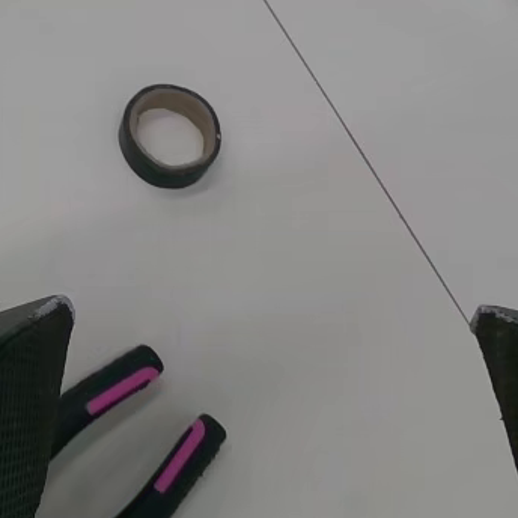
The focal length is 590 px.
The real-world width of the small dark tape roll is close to 4.1cm.
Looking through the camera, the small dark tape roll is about 24.3cm away.
